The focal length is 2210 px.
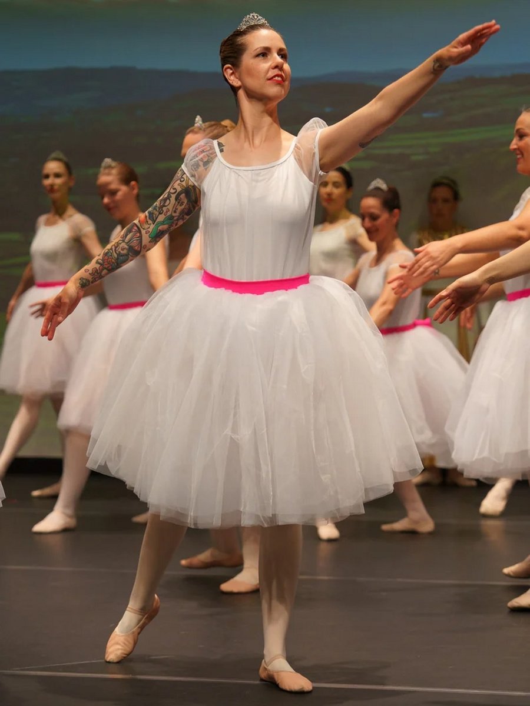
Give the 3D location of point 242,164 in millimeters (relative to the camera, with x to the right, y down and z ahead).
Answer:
(-53, -452, 5289)

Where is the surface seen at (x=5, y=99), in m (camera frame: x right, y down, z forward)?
(-1.50, -1.46, 12.70)

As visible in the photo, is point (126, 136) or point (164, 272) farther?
point (126, 136)

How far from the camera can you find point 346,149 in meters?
5.05

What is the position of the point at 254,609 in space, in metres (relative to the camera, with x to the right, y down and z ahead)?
(-0.03, 0.77, 6.61)

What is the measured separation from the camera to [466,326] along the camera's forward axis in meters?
9.31

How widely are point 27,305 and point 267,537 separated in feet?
18.7

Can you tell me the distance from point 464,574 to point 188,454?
2697 millimetres

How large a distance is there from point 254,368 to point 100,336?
4.32m

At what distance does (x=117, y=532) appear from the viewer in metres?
9.13

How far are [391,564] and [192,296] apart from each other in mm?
2759

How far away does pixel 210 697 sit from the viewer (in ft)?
16.3

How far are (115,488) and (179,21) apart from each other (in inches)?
107

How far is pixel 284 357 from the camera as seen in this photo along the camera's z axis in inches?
194

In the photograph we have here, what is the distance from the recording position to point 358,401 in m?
5.02

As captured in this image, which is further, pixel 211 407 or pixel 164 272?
pixel 164 272

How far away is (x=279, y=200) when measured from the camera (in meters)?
5.13

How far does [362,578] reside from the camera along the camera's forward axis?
24.3 feet

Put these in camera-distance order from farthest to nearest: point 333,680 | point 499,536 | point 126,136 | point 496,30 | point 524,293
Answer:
point 126,136 > point 499,536 > point 524,293 > point 333,680 > point 496,30

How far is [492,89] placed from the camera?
472 inches

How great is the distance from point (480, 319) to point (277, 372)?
23.5 feet

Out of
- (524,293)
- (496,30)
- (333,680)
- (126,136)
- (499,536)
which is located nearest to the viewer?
(496,30)

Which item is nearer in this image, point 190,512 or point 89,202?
point 190,512
